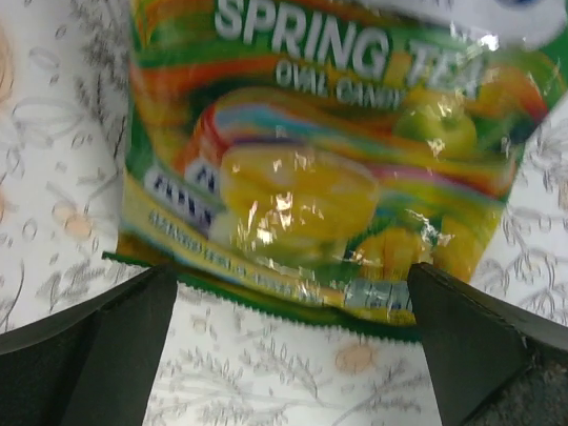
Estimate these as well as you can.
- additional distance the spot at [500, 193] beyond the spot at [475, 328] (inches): 1.4
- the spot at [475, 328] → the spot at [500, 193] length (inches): 2.1
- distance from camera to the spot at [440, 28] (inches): 3.8
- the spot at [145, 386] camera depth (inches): 4.7
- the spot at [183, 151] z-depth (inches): 4.9
